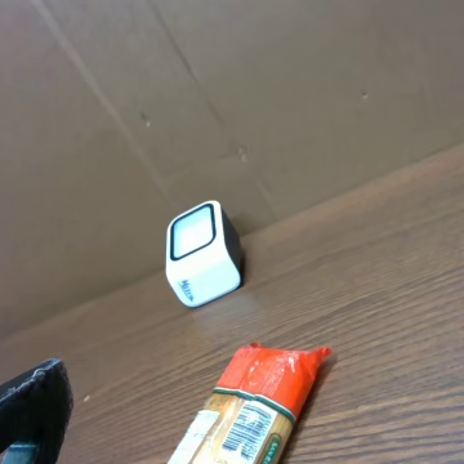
[request] Is the orange-ended packet less than 13cm from the gripper's fingertips? (yes/no)
[reply] No.
